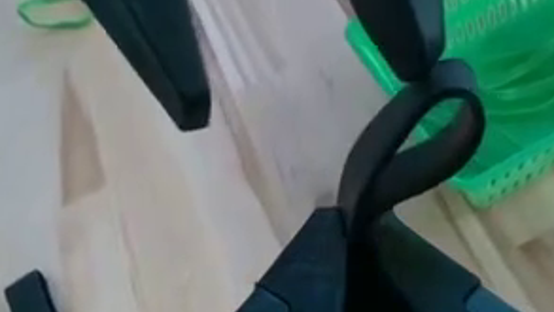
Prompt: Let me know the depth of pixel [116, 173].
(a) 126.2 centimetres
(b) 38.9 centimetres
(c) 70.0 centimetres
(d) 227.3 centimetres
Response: b

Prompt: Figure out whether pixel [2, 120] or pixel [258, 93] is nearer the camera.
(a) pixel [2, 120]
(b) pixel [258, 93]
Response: b

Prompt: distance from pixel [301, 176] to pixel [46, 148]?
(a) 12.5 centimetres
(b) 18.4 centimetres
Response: b

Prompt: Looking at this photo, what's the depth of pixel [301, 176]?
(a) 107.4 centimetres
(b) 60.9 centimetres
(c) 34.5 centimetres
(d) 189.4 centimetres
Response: c

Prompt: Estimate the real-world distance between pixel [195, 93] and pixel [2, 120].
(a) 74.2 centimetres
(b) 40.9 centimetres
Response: b

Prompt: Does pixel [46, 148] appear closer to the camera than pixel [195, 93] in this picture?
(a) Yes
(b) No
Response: b

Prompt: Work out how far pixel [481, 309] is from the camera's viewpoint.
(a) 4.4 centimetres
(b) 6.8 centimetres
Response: b

